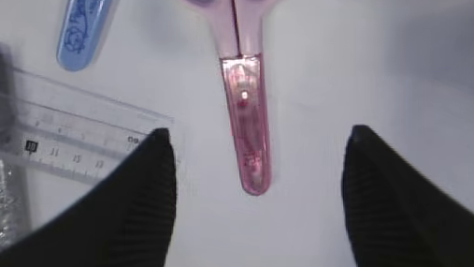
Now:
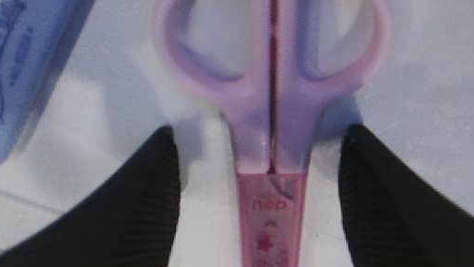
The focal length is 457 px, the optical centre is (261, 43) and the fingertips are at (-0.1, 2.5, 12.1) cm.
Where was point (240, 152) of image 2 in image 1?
[220, 45]
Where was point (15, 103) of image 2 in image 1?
[93, 24]
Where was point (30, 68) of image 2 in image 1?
[101, 1]
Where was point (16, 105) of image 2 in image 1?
[94, 25]
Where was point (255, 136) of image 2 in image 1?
[227, 33]
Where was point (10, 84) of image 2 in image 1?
[90, 13]
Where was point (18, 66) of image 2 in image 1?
[94, 1]
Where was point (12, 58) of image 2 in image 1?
out of view
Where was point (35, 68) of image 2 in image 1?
[103, 2]
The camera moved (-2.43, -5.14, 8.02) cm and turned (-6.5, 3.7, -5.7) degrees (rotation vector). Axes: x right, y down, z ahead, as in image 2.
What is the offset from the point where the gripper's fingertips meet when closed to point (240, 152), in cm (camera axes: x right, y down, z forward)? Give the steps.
Match in image 1: (220, 45)
Lens distortion: small
With the camera's turn undone = (220, 45) rotated by (6.5, -3.7, 5.7) degrees = (192, -13)
Disparity in y = -13 − 152 = -165 px
Pixels from centre = -13 − 43 = -56 px
Depth = (focal length × move down − pixels from centre × move ahead) / disparity = (457 × (-5.14) − (-56) × 8.02) / (-165) = (-2348.98 − (-449.12)) / (-165) = -1899.86 / (-165) = 11.5 cm
Right of the camera = (x − centre x) × depth / focal length = (240 − 261) × 11.5 / 457 = -0.5 cm
Down from the camera = (y − centre y) × depth / focal length = (152 − 43) × 11.5 / 457 = 2.7 cm
Offset = (right, down, depth) − fingertips = (-0.5, 2.7, 11.5) − (-0.1, 2.5, 12.1) = (-0.4, 0.2, -0.6) cm
Would closing now pinch that exact spot? yes
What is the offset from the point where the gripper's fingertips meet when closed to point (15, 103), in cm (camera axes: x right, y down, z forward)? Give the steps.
Match in image 1: (93, 24)
Lens distortion: small
With the camera's turn undone = (93, 24) rotated by (6.5, -3.7, 5.7) degrees = (62, -48)
Disparity in y = -48 − 103 = -151 px
Pixels from centre = -48 − 43 = -91 px
Depth = (focal length × move down − pixels from centre × move ahead) / disparity = (457 × (-5.14) − (-91) × 8.02) / (-151) = (-2348.98 − (-729.82)) / (-151) = -1619.16 / (-151) = 10.7 cm
Right of the camera = (x − centre x) × depth / focal length = (15 − 261) × 10.7 / 457 = -5.8 cm
Down from the camera = (y − centre y) × depth / focal length = (103 − 43) × 10.7 / 457 = 1.4 cm
Offset = (right, down, depth) − fingertips = (-5.8, 1.4, 10.7) − (-0.1, 2.5, 12.1) = (-5.7, -1.1, -1.4) cm
Would closing now pinch that exact spot? no
